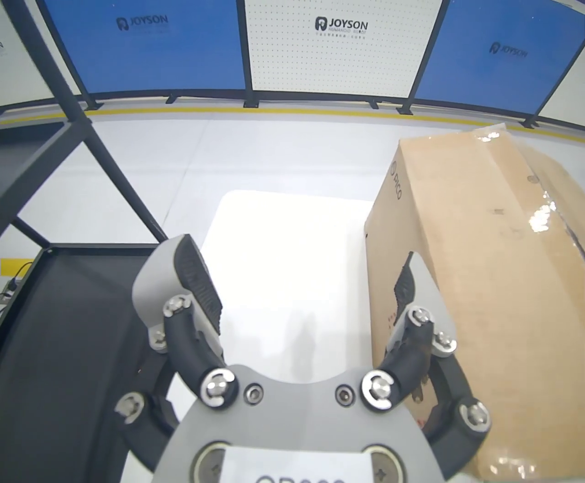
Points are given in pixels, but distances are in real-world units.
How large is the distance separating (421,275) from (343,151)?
5.542 ft

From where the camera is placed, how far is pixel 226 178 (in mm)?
1381

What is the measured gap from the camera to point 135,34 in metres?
1.42

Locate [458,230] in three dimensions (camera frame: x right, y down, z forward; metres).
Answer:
(0.134, -0.009, 0.179)

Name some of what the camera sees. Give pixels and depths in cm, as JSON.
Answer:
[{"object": "box", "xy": [479, 255], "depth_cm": 16.3}]

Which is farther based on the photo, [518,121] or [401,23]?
[518,121]

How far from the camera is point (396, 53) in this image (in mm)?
1695

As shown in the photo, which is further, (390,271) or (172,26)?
(172,26)

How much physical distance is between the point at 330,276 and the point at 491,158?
24.3 cm

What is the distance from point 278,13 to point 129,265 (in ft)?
6.45

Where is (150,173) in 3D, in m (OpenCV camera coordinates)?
(-0.952, -0.443, 1.372)

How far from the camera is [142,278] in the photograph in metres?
0.08

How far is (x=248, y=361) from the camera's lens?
26.3 cm

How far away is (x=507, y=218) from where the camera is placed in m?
0.18

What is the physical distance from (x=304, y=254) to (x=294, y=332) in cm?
12.3

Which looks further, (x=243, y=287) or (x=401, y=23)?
(x=401, y=23)

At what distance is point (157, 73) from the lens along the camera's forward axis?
1.66 metres

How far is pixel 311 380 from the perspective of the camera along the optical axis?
0.26 metres
